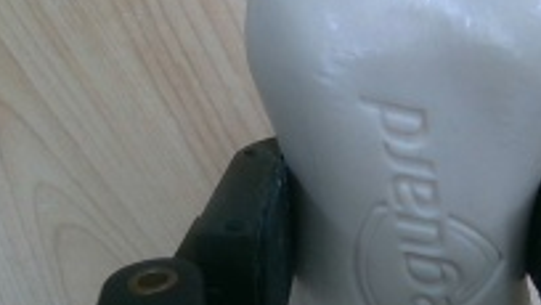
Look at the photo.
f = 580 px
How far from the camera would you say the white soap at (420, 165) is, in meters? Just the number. 0.074
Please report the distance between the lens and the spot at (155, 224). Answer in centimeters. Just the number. 18.7
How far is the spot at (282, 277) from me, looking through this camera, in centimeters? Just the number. 8.2
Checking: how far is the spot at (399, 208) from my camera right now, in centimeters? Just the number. 7.6
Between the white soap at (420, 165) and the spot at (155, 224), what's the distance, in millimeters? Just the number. 127
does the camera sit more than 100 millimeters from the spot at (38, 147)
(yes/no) Yes.
